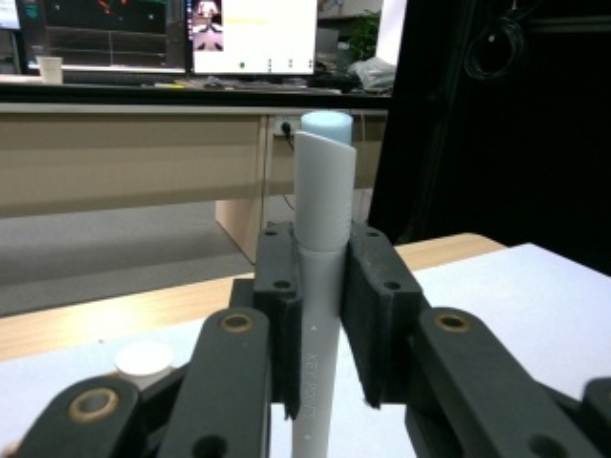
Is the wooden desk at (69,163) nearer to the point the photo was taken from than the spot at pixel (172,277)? Yes.
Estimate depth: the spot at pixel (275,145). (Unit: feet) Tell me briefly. Somewhere near 5.4 ft.
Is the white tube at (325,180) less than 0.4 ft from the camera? Yes.
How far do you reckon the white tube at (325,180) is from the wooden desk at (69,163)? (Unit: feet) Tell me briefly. About 5.1 ft, straight-line.
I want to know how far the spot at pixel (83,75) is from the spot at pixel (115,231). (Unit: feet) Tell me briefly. That's roughly 2.9 ft.
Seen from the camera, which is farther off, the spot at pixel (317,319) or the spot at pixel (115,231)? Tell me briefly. Farther: the spot at pixel (115,231)
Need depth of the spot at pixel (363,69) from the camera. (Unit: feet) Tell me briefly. Close to 6.5 ft.
